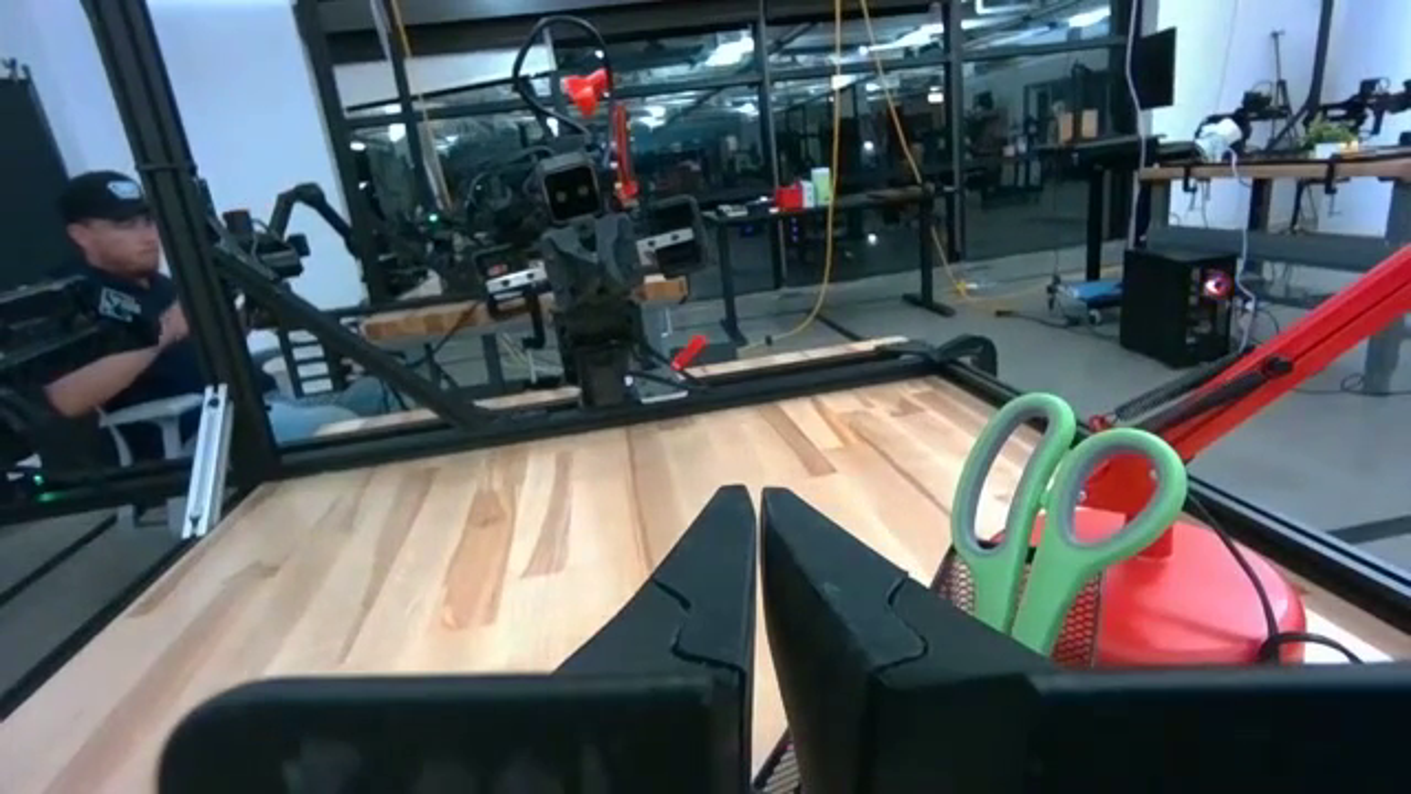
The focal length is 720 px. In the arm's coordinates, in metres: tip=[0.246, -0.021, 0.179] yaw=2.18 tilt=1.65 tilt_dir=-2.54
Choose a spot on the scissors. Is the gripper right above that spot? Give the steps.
Scissors: at (1026, 616)
Spot straight below the gripper: below the image
Error right in the image ≈ 0.091 m
Error up in the image ≈ 0.117 m
Image right, in the arm's axes = (cos(yaw), sin(yaw)) = (cos(2.18), sin(2.18)) = (-0.572, 0.820)
Image up, in the arm's axes = (-sin(yaw), cos(yaw)) = (-0.820, -0.572)
Move = error right × image right + error up × image up = 0.091 × (-0.572, 0.820) + 0.117 × (-0.820, -0.572) = (-0.148, 0.008) m
New position = tip + move = (0.246, -0.021) + (-0.148, 0.008) = (0.098, -0.013) m
Distance to move = √((-0.148)² + 0.008²) = 0.148 m
Lined up (within 0.02 m)? 0.148 ≥ 0.02, so no
